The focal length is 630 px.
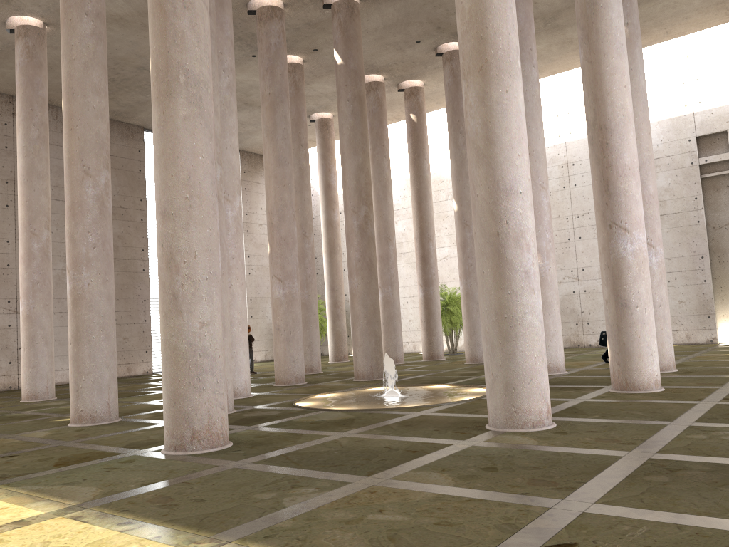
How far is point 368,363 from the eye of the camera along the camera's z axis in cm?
1637

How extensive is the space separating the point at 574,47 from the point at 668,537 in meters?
20.9

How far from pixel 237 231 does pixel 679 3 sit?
15118mm

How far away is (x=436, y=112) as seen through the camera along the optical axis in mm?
29387

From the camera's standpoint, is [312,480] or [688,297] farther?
[688,297]

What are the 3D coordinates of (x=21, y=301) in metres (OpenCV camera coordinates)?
(-9.19, 0.75, 16.90)

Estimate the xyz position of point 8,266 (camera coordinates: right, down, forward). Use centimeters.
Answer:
(-1244, -26, 2209)

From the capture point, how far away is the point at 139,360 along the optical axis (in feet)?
84.4

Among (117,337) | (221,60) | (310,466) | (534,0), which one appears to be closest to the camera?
(310,466)

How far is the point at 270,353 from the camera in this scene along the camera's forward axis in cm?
3146

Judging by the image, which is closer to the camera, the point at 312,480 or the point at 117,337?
the point at 312,480

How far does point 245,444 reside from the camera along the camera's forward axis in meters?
8.13

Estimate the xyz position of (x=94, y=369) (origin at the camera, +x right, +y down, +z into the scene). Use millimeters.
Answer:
(-4743, 1681, 11083)

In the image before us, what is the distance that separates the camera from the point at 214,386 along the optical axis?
7908 millimetres

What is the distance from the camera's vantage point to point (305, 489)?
561cm

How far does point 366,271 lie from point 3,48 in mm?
13170

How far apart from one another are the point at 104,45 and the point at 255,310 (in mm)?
20078

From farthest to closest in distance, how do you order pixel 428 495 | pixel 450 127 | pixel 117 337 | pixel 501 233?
1. pixel 117 337
2. pixel 450 127
3. pixel 501 233
4. pixel 428 495

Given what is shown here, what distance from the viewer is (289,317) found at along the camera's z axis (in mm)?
16563

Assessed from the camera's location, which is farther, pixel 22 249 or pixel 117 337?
pixel 117 337

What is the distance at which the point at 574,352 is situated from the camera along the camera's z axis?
2254 cm

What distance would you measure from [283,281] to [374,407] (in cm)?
645

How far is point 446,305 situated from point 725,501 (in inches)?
846
